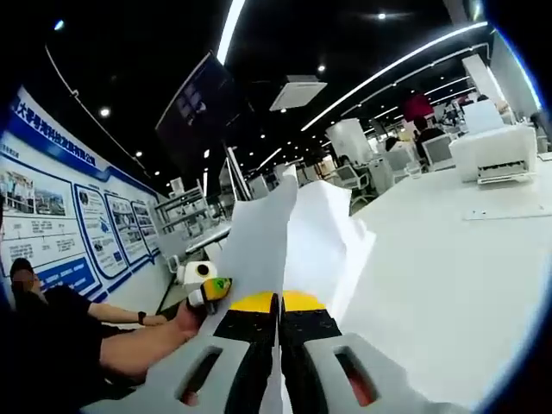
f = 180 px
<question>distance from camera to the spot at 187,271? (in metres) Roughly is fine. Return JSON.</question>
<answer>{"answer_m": 0.28}</answer>
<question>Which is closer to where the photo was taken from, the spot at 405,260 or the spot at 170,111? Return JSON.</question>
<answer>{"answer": "spot at 405,260"}</answer>
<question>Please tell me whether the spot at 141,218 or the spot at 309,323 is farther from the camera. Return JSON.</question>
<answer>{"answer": "spot at 141,218"}</answer>
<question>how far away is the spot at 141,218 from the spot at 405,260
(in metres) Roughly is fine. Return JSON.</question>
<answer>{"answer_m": 4.02}</answer>
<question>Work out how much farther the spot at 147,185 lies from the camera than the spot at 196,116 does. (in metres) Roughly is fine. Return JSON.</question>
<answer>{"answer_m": 3.40}</answer>
